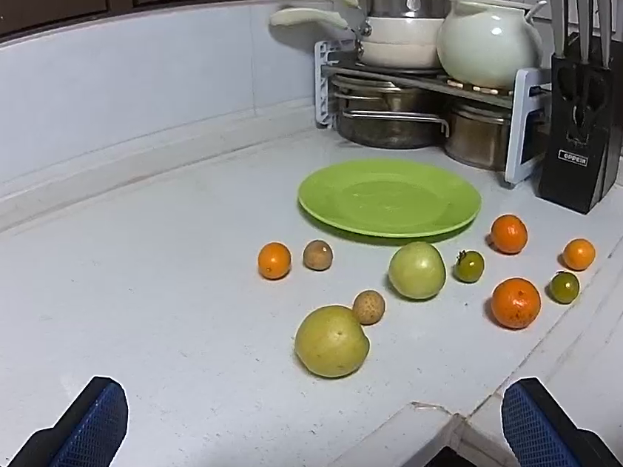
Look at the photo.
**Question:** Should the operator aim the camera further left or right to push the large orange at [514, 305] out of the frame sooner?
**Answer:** Left

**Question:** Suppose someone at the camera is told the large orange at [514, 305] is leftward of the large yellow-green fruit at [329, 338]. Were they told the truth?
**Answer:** No

